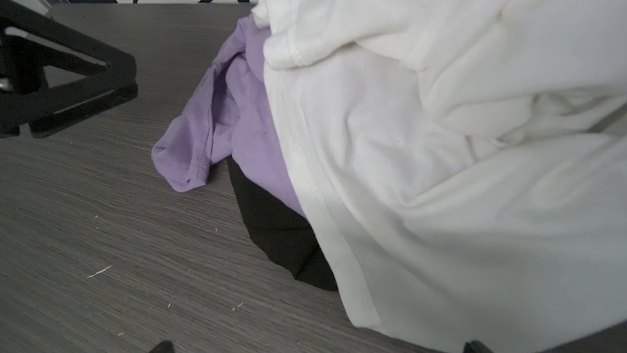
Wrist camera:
1. Please indicate whether the gripper jaws are to the right or left of the white garment seen at (509,106) in the image.
Left.
2. camera-relative depth of the black garment seen at (280,236) versus the white garment seen at (509,106): farther or closer?
Farther.
3. If the robot picked up the white garment seen at (509,106), would it need to carry it left or right to reach the black garment seen at (280,236)?
Left.
4. Which way does the black garment seen at (280,236) have to go in the picture to reach the white garment seen at (509,106)? Up or down?
Up.
